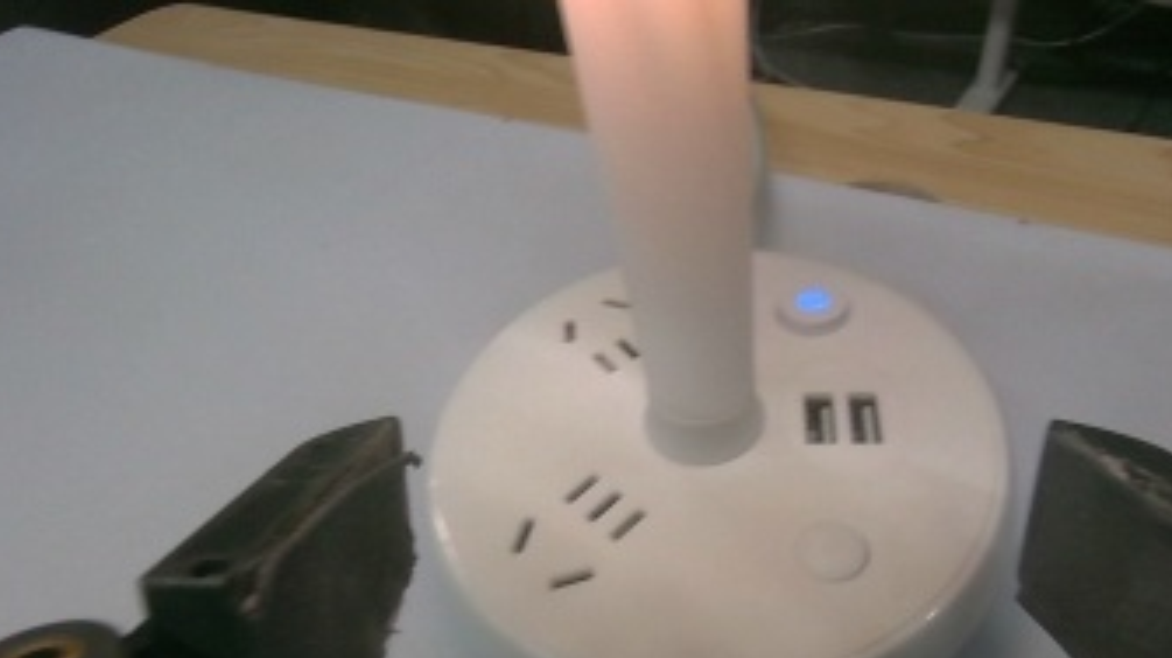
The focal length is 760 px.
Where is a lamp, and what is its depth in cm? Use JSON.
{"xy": [718, 460], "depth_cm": 14.6}
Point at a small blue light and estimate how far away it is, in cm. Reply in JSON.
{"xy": [813, 299], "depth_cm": 17.1}
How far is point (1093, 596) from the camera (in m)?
0.08
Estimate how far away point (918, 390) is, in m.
0.15
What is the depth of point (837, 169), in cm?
30.1
